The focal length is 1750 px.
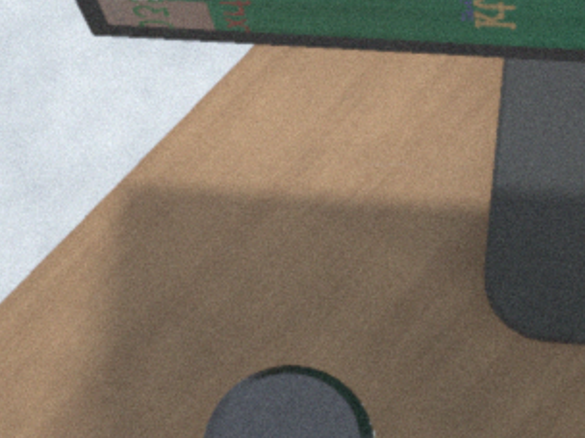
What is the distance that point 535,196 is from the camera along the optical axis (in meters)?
0.682

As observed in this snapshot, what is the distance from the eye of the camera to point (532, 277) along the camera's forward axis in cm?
67.0

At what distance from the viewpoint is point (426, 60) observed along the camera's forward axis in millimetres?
722

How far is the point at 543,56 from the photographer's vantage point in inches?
24.63

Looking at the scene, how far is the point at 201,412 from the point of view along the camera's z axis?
67.7 centimetres

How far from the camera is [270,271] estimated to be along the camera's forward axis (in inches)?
27.36

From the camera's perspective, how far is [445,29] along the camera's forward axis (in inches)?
24.22

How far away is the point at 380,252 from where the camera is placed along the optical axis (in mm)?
692
